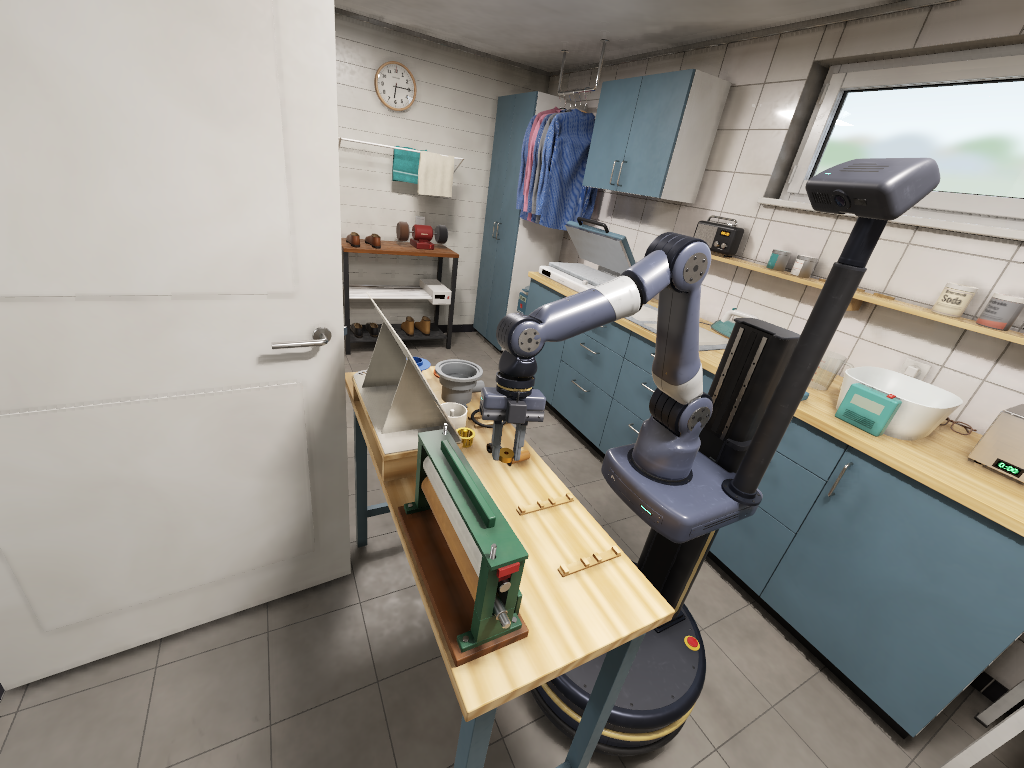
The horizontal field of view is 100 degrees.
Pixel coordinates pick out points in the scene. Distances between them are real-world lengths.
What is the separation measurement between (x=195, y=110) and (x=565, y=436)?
239.8 centimetres

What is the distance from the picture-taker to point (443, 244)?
386.7 centimetres

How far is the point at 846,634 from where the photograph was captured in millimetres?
1495

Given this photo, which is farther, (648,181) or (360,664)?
(648,181)

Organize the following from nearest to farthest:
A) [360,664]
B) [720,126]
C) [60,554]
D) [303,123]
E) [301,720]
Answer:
[303,123] < [60,554] < [301,720] < [360,664] < [720,126]

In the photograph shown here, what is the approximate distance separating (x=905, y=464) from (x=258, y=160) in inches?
76.26

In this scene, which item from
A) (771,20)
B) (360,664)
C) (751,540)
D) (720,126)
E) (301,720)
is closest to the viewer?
(301,720)

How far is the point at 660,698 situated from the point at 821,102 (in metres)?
2.518

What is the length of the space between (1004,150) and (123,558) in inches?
126.08

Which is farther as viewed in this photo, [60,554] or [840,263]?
[60,554]

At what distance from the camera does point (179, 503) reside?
121.3cm

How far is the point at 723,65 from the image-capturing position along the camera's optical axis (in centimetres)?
230.3

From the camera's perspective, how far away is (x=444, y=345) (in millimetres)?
3975

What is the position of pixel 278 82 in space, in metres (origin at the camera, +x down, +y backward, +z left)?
(-0.651, -0.926, 0.504)

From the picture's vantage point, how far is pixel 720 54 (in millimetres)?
2312

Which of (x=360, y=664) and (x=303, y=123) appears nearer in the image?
(x=303, y=123)

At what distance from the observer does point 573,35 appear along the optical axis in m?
2.624

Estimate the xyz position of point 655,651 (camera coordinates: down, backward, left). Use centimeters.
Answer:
(82.6, -132.5, -44.3)

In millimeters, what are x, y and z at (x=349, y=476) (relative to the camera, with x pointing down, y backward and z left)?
(476, -2207, 836)

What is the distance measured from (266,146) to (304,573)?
1378 mm

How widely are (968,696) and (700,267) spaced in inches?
83.91

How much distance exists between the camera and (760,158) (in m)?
2.178

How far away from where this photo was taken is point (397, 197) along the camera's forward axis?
3.515m
